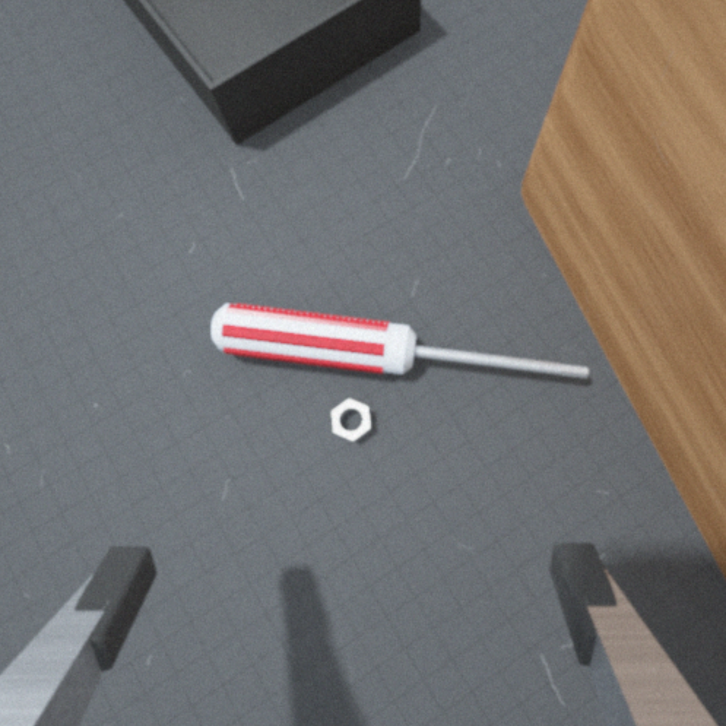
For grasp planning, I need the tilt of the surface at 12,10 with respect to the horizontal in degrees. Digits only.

0

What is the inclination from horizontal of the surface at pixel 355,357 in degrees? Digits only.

53

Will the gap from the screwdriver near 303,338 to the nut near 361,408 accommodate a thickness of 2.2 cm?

no

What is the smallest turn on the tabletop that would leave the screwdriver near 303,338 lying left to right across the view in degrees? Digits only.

8

